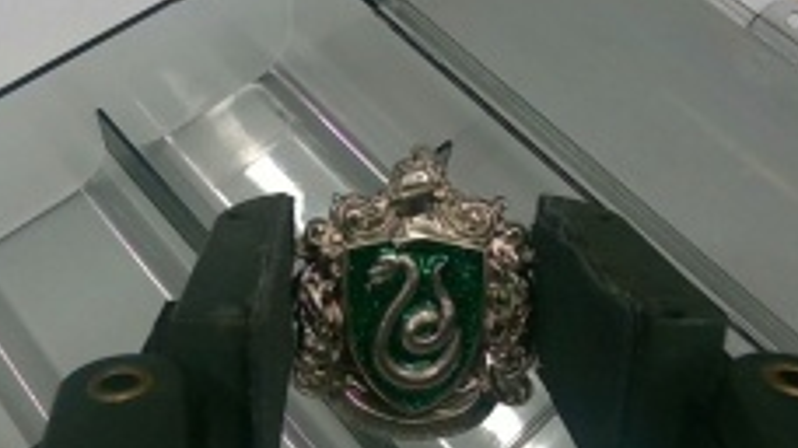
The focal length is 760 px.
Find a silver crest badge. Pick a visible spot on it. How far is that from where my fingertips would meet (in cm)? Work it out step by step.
Where the fingertips would meet: at (408, 257), depth ≈ 11.2 cm
Silver crest badge: at (414, 274), depth ≈ 8.5 cm
Forward = object depth − fingertip depth = 8.5 − 11.2 = -2.7 cm
Right of the fingertips ≈ -0.1 cm
Down from the fingertips ≈ 0.0 cm
Total distance = √(forward² + right² + down²) = √((-2.7)² + (-0.1)² + 0.0²) = 2.7 cm
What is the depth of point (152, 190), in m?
0.183
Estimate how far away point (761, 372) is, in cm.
7.0
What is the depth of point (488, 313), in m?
0.089
